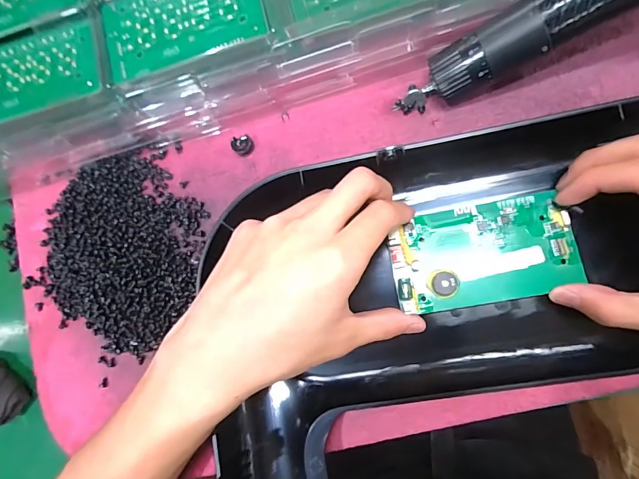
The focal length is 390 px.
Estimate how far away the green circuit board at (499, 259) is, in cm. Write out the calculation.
Edges: (392, 267), (574, 238)
Actual size ~ 11.1 cm
Size in the image = sqrt((574 - 392)**2 + (267 - 238)**2) = 184 px
Distance = focal length * actual size / size in the image = 390 * 11.1 / 184 = 23.5 cm
